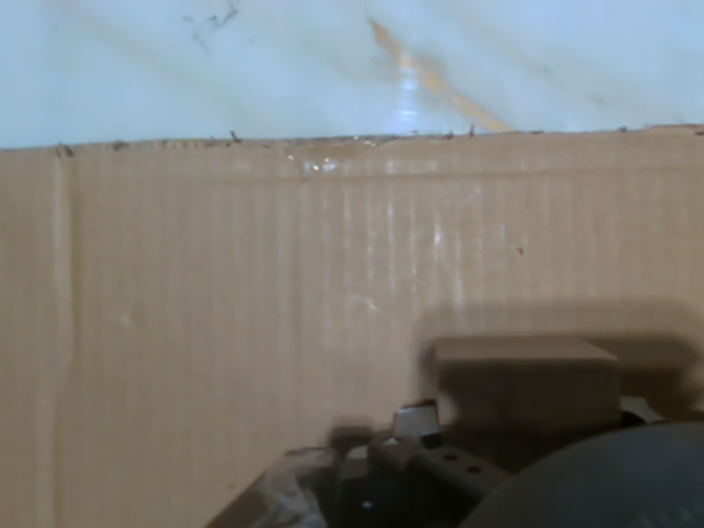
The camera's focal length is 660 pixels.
Prompt: How far would I have to move to get from the surface at (536,316) to the surface at (116,487) in a straight line?
Response: ~6 inches

Prompt: How far would I have to move to get from the surface at (260,338) to the surface at (546,301) in a straight line?
Response: ~4 inches

Prompt: How far would I have to move to get from the surface at (194,370) to the surface at (437,185) in a straight line?
Response: ~4 inches

Prompt: Would you say the surface at (546,301) lies more than 5.8 inches from where the camera is?
Response: Yep

Prompt: Give me the depth of the surface at (194,370).
Response: ~10 inches

